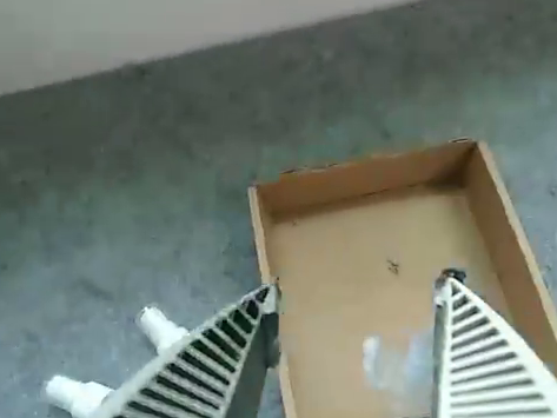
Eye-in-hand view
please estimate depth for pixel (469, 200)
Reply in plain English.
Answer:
The z-distance from the camera to pixel (469, 200) is 36.1 cm.
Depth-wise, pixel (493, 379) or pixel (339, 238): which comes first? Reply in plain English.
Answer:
Comparing how far pixel (493, 379) and pixel (339, 238) are from the camera, the nearer is pixel (493, 379).
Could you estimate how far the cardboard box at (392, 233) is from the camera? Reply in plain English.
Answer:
The distance between the lens and the cardboard box at (392, 233) is 35.9 cm.
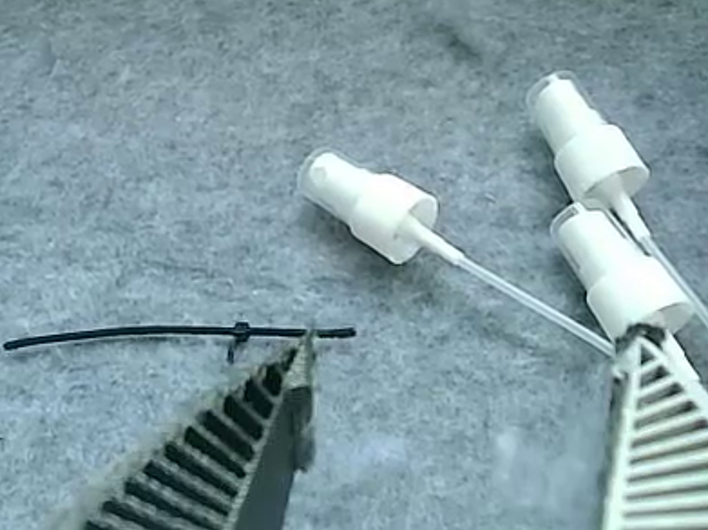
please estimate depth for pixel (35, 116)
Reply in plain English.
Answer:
The z-distance from the camera to pixel (35, 116) is 30.2 cm.
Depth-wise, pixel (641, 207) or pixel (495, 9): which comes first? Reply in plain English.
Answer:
Comparing how far pixel (641, 207) and pixel (495, 9) are from the camera, the nearer is pixel (641, 207).
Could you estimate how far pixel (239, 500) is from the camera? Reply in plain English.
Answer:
The distance between the lens and pixel (239, 500) is 10.2 cm.
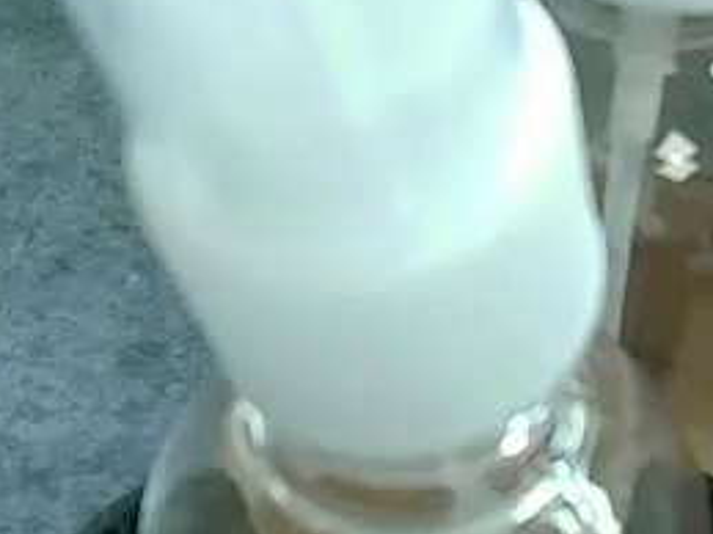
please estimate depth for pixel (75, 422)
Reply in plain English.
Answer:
The z-distance from the camera to pixel (75, 422) is 20.1 cm.
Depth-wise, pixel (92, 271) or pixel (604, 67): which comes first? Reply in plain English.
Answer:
Comparing how far pixel (92, 271) and pixel (604, 67) are from the camera, the nearer is pixel (604, 67).
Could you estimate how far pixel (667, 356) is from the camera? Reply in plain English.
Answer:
The distance between the lens and pixel (667, 356) is 12.6 cm.
